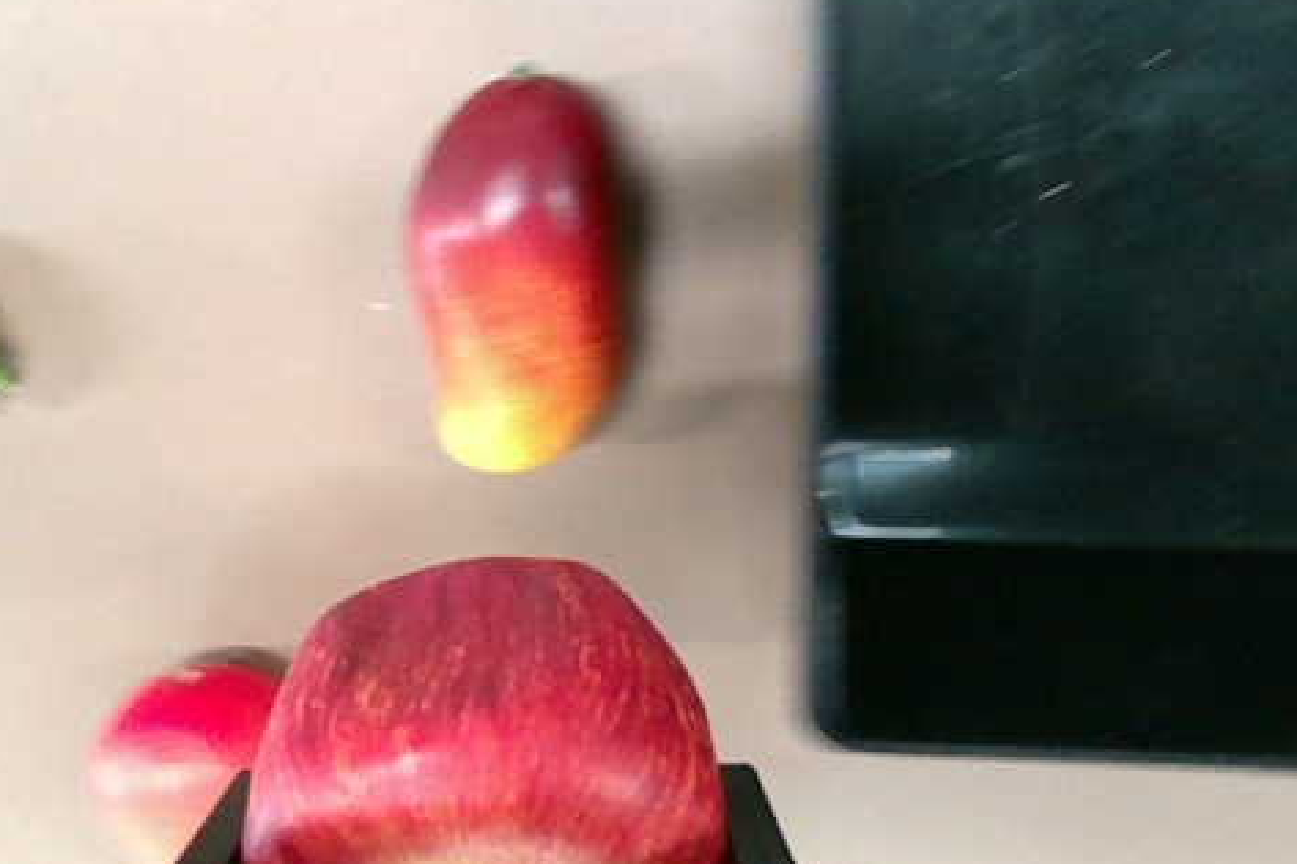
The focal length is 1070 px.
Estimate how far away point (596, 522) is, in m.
0.378
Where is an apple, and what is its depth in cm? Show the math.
Pixel: (486, 840)
Edge pixels: (248, 807), (722, 807)
Apparent size = 722 − 248 = 474 px
True size ≈ 5.8 cm
Depth = focal length × true size / apparent size = 1070 × 5.8 / 474 = 13.1 cm
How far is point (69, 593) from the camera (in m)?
0.432
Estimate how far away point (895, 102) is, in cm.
30.7
